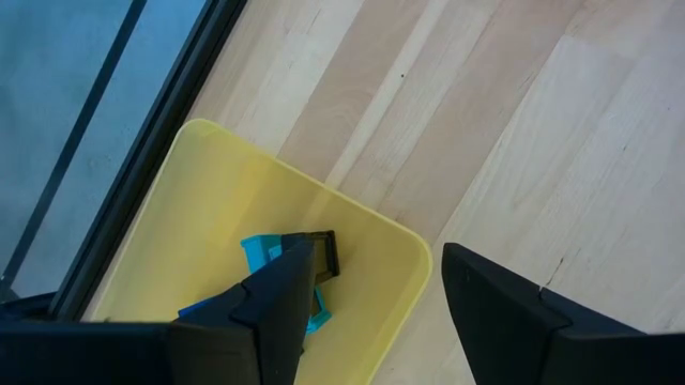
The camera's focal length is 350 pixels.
to line up with the teal clip at 258,250, should the gripper go left or right? Answer: left
what side of the flat yellow square tray at 209,198 is the gripper on, horizontally speaking, in this image? Answer: right
